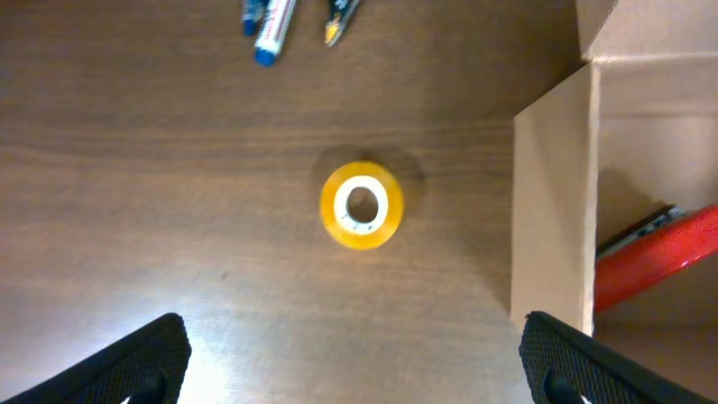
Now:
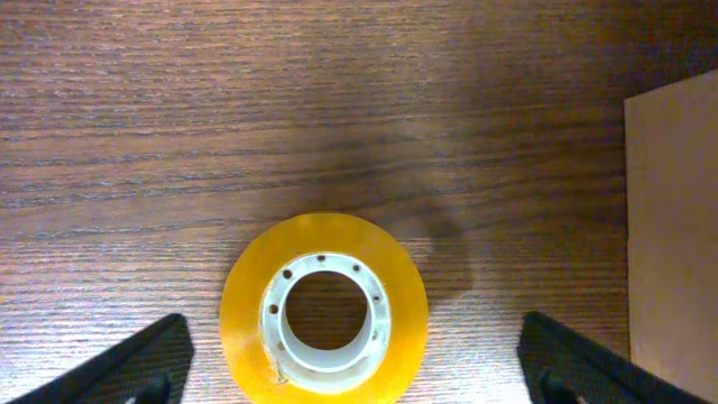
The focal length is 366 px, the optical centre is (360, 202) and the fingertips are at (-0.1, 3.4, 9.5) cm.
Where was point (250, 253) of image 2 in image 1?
[332, 178]
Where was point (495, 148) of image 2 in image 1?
[447, 139]
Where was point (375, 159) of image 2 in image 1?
[388, 142]
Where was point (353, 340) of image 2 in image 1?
[372, 218]
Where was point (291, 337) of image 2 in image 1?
[347, 212]
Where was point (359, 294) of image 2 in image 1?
[377, 201]
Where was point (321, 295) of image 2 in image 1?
[360, 202]
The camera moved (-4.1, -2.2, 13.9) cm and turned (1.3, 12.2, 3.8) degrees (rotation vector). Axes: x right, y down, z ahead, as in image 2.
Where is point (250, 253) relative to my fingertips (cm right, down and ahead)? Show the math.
Match in image 1: (332, 178)
Lens distortion: small
With the camera's turn undone = (332, 178) rotated by (-1.3, -12.2, -3.8) degrees = (250, 190)
Disparity in y = 190 − 253 = -63 px
Pixels from centre = 190 − 202 = -12 px
Depth = (focal length × move down − pixels from centre × move ahead) ÷ disparity = (366 × (-2.2) − (-12) × 13.9) ÷ (-63) = (-805.2 − (-166.8)) ÷ (-63) = -638.4 ÷ (-63) = 10.1 cm
Right of the camera = (x − centre x) × depth ÷ focal length = (250 − 360) × 10.1 ÷ 366 = -3.0 cm
Down from the camera = (y − centre y) × depth ÷ focal length = (253 − 202) × 10.1 ÷ 366 = 1.4 cm
Offset = (right, down, depth) − fingertips = (-3.0, 1.4, 10.1) − (-0.1, 3.4, 9.5) = (-2.9, -2.0, 0.6) cm
Is that point where the fingertips would close? maybe
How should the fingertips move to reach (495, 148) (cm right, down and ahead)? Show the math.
Match in image 1: (447, 139)
Lens distortion: small
With the camera's turn undone = (447, 139) rotated by (-1.3, -12.2, -3.8) degrees = (363, 146)
Disparity in x = 363 − 495 = -132 px
Pixels from centre = 363 − 360 = 3 px
Depth = (focal length × move right − pixels from centre × move ahead) ÷ disparity = (366 × (-4.1) − 3 × 13.9) ÷ (-132) = (-1500.6 − 41.7) ÷ (-132) = -1542.3 ÷ (-132) = 11.7 cm
Right of the camera = (x − centre x) × depth ÷ focal length = (495 − 360) × 11.7 ÷ 366 = 4.3 cm
Down from the camera = (y − centre y) × depth ÷ focal length = (148 − 202) × 11.7 ÷ 366 = -1.7 cm
Offset = (right, down, depth) − fingertips = (4.3, -1.7, 11.7) − (-0.1, 3.4, 9.5) = (4.4, -5.1, 2.2) cm
Is that point where the fingertips would close? no
